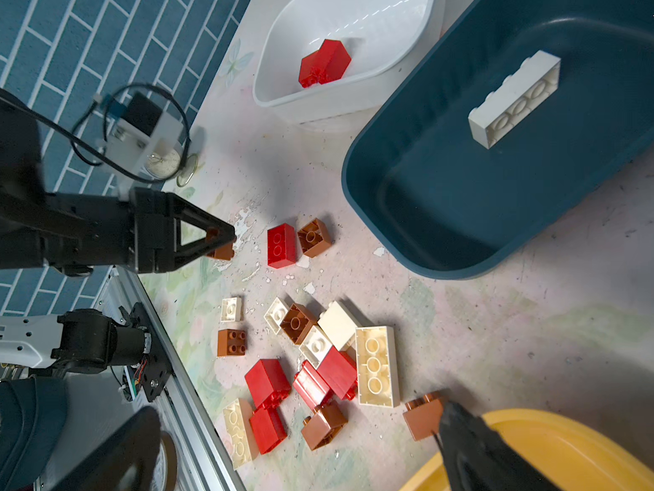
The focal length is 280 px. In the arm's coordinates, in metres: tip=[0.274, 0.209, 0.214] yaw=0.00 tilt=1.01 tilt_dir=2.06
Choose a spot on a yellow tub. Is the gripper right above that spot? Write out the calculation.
Yellow tub: at (583, 462)
Going straight down, the gripper lands at: (430, 391)
Gap right in the image: about 0.086 m
Gap up in the image: about -0.037 m
Image right, in the arm's axes = (cos(yaw), sin(yaw)) = (cos(0.00), sin(0.00)) = (1.000, 0.000)
Image up, in the arm's axes = (-sin(yaw), cos(yaw)) = (0.000, 1.000)
Move = gap right * image right + gap up * image up = 0.086 * (1.000, 0.000) + (-0.037) * (0.000, 1.000) = (0.086, -0.037) m
Goal = tip + move = (0.274, 0.209) + (0.086, -0.037) = (0.360, 0.172) m
Distance to move = sqrt(0.086^2 + (-0.037)^2) = 0.094 m
Lined up (within 0.02 m)? 0.094 >= 0.02, so no
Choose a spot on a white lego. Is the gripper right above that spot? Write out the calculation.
White lego: at (533, 83)
Going straight down, the gripper lands at: (430, 391)
Gap right in the image: about 0.120 m
Gap up in the image: about 0.212 m
Image right, in the arm's axes = (cos(yaw), sin(yaw)) = (cos(0.00), sin(0.00)) = (1.000, 0.000)
Image up, in the arm's axes = (-sin(yaw), cos(yaw)) = (0.000, 1.000)
Move = gap right * image right + gap up * image up = 0.120 * (1.000, 0.000) + 0.212 * (0.000, 1.000) = (0.120, 0.212) m
Goal = tip + move = (0.274, 0.209) + (0.120, 0.212) = (0.394, 0.421) m
Distance to move = sqrt(0.120^2 + 0.212^2) = 0.244 m
Lined up (within 0.02 m)? 0.244 >= 0.02, so no
